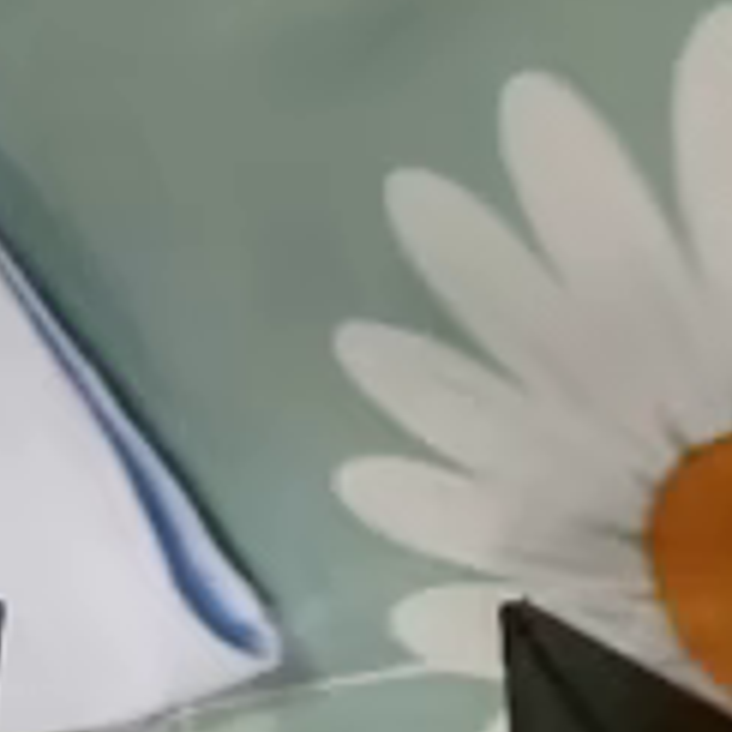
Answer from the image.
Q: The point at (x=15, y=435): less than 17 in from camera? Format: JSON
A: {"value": true}
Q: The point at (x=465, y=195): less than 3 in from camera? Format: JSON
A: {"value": false}
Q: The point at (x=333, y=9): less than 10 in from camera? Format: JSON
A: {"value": true}
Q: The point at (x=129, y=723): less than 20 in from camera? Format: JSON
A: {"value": true}
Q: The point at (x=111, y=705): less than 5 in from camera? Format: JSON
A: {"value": false}
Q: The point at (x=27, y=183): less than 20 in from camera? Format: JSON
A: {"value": true}
